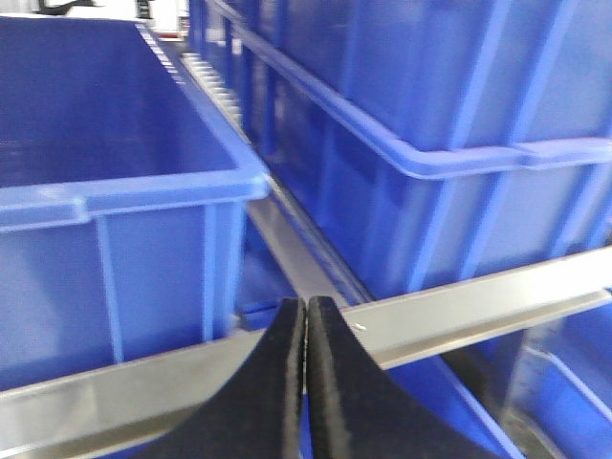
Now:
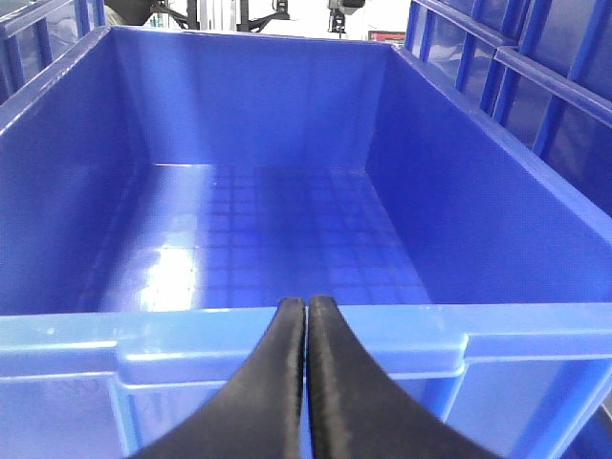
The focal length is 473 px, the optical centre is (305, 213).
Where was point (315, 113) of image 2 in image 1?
[77, 87]
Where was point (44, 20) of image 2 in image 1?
out of view
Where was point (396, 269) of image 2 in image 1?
hidden
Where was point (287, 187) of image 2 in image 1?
[59, 157]
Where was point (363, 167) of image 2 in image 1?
[138, 134]
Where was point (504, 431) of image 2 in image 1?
[162, 276]
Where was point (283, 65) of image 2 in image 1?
[34, 44]
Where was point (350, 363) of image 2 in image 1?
on the gripper
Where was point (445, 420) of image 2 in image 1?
[101, 266]
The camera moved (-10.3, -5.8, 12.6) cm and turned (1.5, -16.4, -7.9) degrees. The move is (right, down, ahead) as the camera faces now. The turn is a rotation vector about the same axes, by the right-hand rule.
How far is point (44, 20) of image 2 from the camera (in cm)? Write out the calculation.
Same point in image 1: out of view, so can't triangulate
Estimated depth ≈ 61.3 cm
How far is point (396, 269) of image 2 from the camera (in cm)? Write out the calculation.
Same point in image 1: hidden, so can't triangulate
Estimated depth ≈ 46.5 cm
